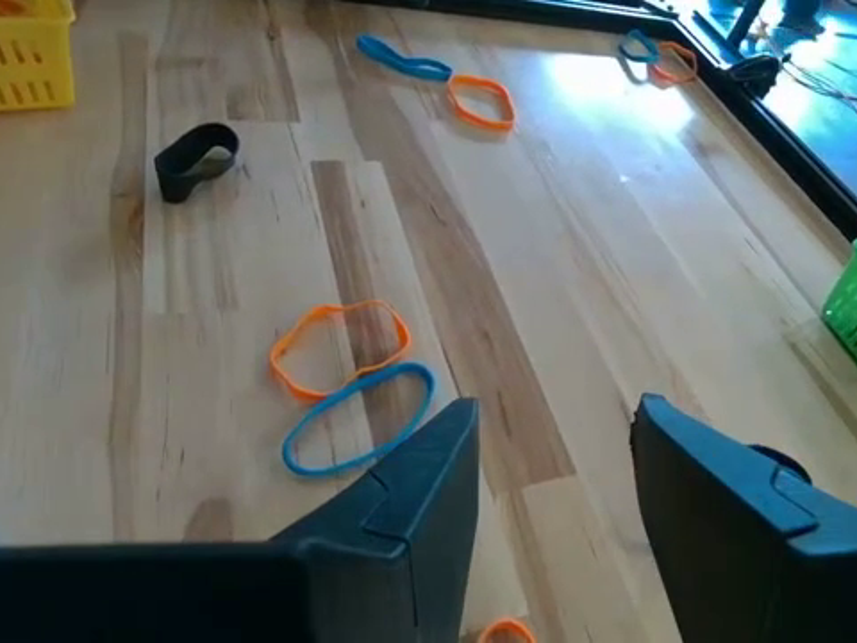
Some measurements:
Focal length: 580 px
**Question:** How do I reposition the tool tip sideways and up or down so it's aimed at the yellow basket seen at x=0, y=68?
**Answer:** 11 in to the left / 3 in up

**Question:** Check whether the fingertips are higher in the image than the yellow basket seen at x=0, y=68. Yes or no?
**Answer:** no

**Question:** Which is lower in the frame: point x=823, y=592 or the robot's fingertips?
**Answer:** point x=823, y=592

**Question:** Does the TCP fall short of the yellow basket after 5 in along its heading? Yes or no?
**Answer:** yes

